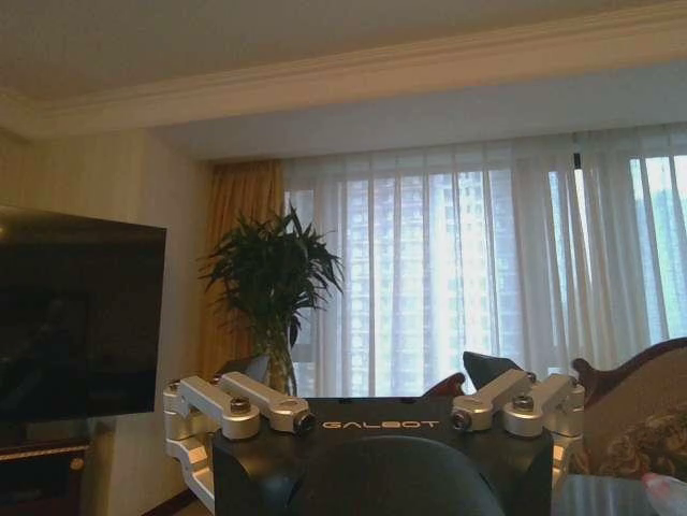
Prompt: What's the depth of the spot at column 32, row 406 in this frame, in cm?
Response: 176.8 centimeters.

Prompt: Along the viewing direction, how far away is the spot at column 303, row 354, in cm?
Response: 287.1 centimeters.

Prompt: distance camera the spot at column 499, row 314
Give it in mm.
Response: 2618 millimeters.

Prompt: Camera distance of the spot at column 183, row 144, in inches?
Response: 103.4 inches.

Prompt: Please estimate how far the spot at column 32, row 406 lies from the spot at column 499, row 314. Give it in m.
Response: 2.452 meters.

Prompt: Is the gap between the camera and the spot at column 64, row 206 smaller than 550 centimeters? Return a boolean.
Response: True

